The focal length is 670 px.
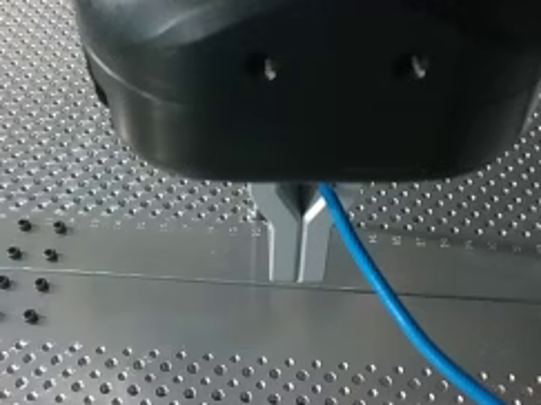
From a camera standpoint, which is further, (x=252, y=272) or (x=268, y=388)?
(x=252, y=272)

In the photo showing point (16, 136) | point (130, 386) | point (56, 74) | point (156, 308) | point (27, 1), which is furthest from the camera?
point (27, 1)

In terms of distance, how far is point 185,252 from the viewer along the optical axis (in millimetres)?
559

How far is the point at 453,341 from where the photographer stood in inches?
20.17

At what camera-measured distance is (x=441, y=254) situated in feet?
1.870

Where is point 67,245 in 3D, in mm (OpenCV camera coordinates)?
(-169, 36, 558)

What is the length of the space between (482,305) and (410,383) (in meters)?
0.094

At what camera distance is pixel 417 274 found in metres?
0.554

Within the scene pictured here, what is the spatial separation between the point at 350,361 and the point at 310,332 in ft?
0.122

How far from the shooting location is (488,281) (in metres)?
0.553

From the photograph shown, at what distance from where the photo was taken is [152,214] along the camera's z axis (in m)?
0.587

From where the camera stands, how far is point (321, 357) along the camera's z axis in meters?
0.498

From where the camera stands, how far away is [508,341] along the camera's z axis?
0.515 meters

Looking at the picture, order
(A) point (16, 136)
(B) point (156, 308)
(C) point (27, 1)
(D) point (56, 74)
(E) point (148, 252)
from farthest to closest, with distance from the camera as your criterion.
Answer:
(C) point (27, 1)
(D) point (56, 74)
(A) point (16, 136)
(E) point (148, 252)
(B) point (156, 308)

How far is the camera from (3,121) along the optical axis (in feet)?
2.167

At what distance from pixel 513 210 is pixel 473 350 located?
0.157 m

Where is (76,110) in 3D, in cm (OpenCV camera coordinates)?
(-19.4, -9.2, 67.6)

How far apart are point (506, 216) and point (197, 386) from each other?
0.311 meters

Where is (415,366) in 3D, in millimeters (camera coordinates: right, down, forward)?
(106, 120, 497)

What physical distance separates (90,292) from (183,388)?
4.51 inches

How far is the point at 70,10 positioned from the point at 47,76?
0.127 m

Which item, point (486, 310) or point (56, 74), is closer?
point (486, 310)

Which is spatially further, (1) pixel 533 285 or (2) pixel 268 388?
(1) pixel 533 285
